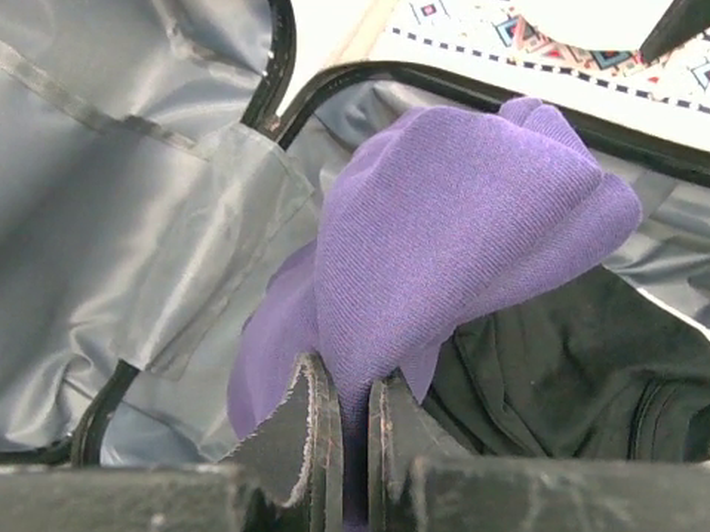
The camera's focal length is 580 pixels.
[request] Find the distance between the purple garment at (469, 221) and the camera. (Unit: cm) Use a full sentence.
[reply] Relative to the camera, the purple garment at (469, 221) sits at a depth of 11.1 centimeters.
[request] Find the distance between the spot at (283, 92) and the camera. (Unit: cm) Use a full sentence.
[reply] Relative to the camera, the spot at (283, 92) sits at a depth of 48.1 centimeters.
[request] Find the distance between the spot at (317, 400) and the camera. (Unit: cm) Use a full sentence.
[reply] Relative to the camera, the spot at (317, 400) sits at a depth of 10.8 centimeters.
[request] Find the distance between the spot at (82, 427) and the camera. (Unit: cm) Use a full sentence.
[reply] Relative to the camera, the spot at (82, 427) sits at a depth of 41.3 centimeters.
[request] Find the distance between the spot at (230, 168) and the camera. (Unit: cm) Use a full sentence.
[reply] Relative to the camera, the spot at (230, 168) sits at a depth of 46.3 centimeters.
[request] Find the distance between the spot at (578, 194) and the camera. (Unit: cm) Use a full sentence.
[reply] Relative to the camera, the spot at (578, 194) sits at a depth of 10.9 centimeters.
[request] which is deeper the spot at (337, 409) or the spot at (86, 230)
Use a full sentence.
[reply] Of the spot at (337, 409) and the spot at (86, 230), the one sitting further away is the spot at (86, 230).
